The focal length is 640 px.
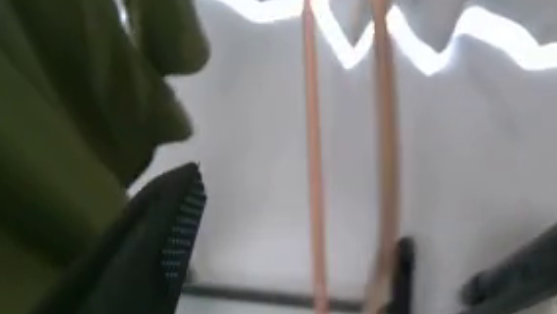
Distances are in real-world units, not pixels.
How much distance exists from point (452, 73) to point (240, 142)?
0.437 meters

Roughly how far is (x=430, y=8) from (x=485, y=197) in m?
0.365

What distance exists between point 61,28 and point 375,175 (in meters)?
0.835

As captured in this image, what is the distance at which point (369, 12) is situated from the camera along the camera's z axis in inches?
48.45

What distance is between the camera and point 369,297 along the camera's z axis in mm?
1076

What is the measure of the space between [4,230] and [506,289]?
37.0 centimetres

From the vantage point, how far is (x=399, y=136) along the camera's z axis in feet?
3.889

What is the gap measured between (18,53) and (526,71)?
3.587 feet

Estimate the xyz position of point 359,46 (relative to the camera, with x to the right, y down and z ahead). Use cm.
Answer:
(16.1, -21.8, 125.2)

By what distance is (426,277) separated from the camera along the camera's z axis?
1087 millimetres

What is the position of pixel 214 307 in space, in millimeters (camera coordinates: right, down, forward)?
(-103, 249, 1071)

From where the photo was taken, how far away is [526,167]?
116.3 centimetres

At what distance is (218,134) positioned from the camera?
1186 mm

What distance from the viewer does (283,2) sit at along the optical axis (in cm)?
126.3

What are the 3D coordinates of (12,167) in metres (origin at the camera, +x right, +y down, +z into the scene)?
(-0.128, 0.006, 0.337)

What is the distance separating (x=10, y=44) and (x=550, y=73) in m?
1.129

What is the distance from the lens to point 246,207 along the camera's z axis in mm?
1134

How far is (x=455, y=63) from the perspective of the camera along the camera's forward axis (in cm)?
124.2
